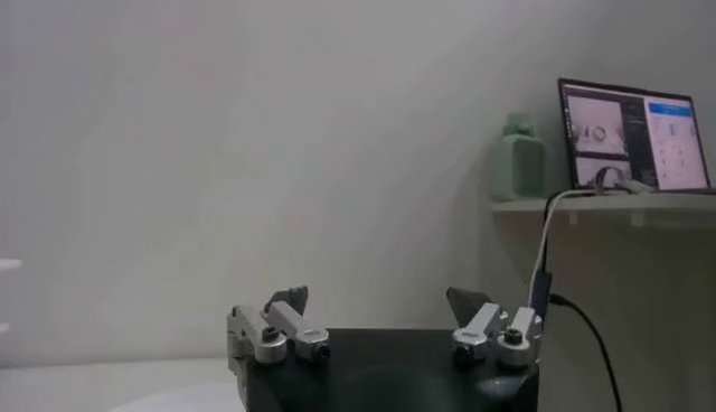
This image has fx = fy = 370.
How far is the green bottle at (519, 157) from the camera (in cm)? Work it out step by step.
Real span ≈ 10.1 cm
Opposite edges: (490, 157), (545, 157)
Apparent span = 545 − 490 = 55 px
Depth = focal length × real span / apparent span = 370 × 10.1 / 55 = 67.9 cm
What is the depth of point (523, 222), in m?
0.753
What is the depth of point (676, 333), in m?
0.804
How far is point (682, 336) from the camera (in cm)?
80.8
